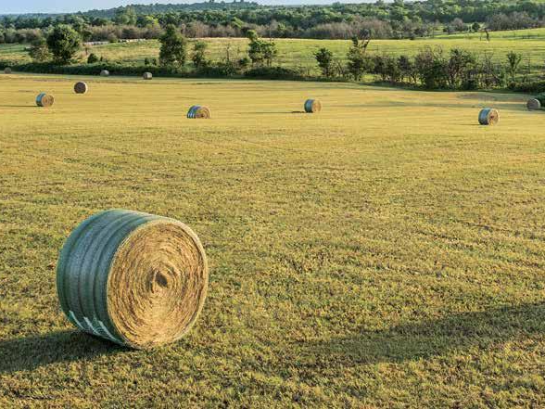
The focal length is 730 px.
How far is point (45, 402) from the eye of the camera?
746 centimetres

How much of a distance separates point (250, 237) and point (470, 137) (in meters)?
17.1

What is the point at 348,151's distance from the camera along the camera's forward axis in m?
24.6

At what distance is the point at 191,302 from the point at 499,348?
377 cm

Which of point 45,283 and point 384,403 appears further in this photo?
point 45,283

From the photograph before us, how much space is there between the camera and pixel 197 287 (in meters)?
9.22

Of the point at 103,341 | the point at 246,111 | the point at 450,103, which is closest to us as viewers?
the point at 103,341

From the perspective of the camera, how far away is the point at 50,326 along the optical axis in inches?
367

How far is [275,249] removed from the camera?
1287cm

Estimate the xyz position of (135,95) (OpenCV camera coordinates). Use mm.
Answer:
(-10569, -8456, 56523)

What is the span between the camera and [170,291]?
891 centimetres

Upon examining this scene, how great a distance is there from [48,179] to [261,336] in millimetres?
11759

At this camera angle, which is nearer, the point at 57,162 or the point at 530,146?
the point at 57,162

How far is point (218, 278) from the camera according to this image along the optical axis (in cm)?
1129

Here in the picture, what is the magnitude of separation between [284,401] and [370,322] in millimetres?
2363

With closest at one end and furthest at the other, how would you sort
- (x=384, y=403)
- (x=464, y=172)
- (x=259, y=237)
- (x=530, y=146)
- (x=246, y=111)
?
(x=384, y=403) → (x=259, y=237) → (x=464, y=172) → (x=530, y=146) → (x=246, y=111)

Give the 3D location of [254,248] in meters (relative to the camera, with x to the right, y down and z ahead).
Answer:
(-0.32, 0.77, 12.95)

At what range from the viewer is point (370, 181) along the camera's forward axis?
763 inches

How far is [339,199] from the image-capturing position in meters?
17.1

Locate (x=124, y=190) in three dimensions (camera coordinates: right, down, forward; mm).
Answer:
(-3590, -338, 17752)

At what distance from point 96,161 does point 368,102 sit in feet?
113

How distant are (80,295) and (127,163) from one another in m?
13.7
